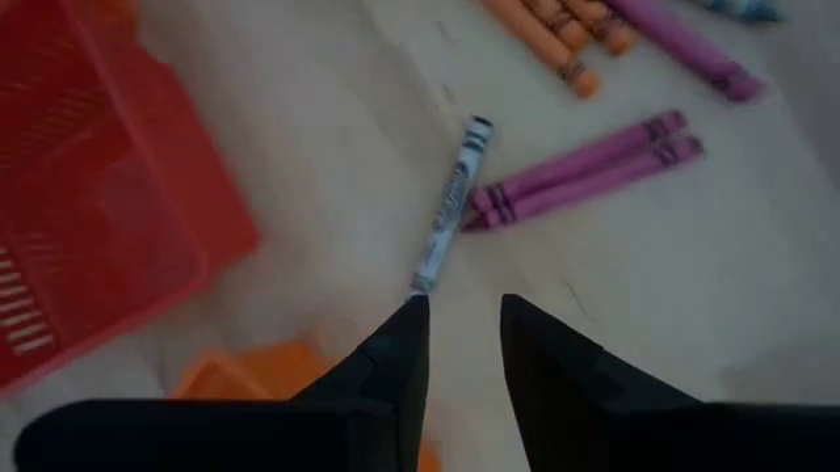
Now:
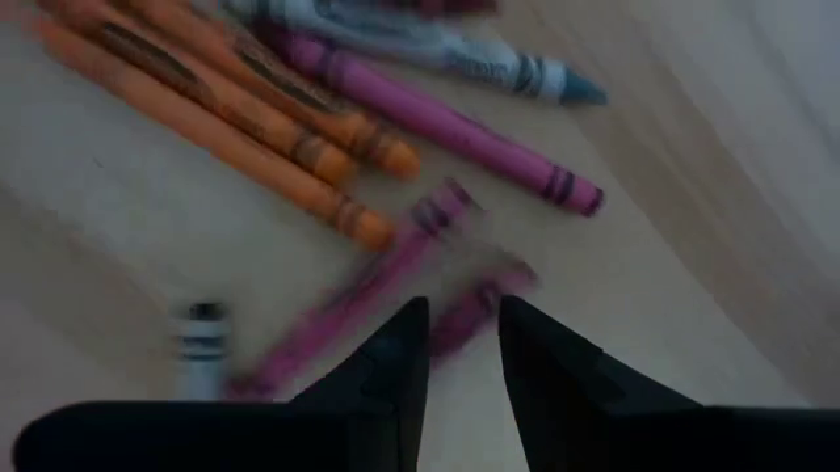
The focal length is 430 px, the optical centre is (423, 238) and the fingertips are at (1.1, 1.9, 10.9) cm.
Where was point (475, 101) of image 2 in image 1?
[680, 11]
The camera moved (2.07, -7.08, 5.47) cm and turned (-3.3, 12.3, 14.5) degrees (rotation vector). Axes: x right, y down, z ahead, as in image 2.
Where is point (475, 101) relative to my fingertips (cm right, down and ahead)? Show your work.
Same point in image 1: (680, 11)
Lens distortion: small
With the camera's turn undone = (680, 11) rotated by (3.3, -12.3, -14.5) degrees = (513, -45)
Shift in y = -45 - 101 = -146 px
Pixels from centre = -45 - 238 = -283 px
Depth = (focal length × move down - pixels from centre × move ahead) / shift = (430 × (-7.08) - (-283) × 5.47) / (-146) = (-3044.4 - (-1548.01)) / (-146) = -1496.39 / (-146) = 10.2 cm
Right of the camera = (x - centre x) × depth / focal length = (475 - 423) × 10.2 / 430 = 1.2 cm
Down from the camera = (y - centre y) × depth / focal length = (101 - 238) × 10.2 / 430 = -3.2 cm
From the fingertips = (right, down, depth) - fingertips = (1.2, -3.2, 10.2) - (1.1, 1.9, 10.9) = (0.1, -5.1, -0.7) cm
Would the fingertips close on that exact spot? no
